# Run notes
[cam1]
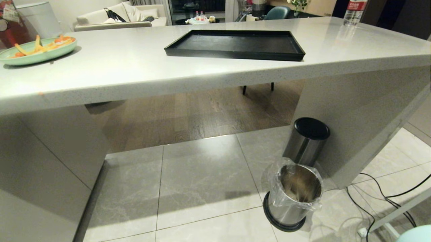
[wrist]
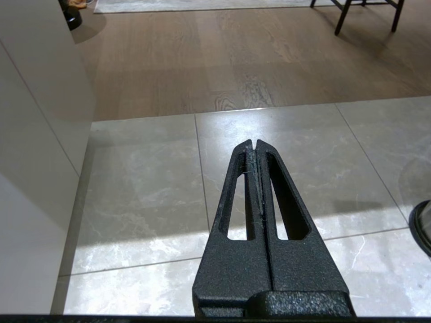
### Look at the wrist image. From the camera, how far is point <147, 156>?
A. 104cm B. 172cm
A. 104cm

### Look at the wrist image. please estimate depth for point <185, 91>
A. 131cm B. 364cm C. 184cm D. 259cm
A. 131cm

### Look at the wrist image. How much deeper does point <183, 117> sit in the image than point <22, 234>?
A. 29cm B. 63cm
B. 63cm

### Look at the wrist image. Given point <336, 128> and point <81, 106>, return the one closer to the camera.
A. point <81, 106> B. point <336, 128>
A. point <81, 106>

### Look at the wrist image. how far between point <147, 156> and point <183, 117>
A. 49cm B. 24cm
B. 24cm

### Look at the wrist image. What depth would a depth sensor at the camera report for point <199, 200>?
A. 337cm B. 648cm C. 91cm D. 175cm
C. 91cm

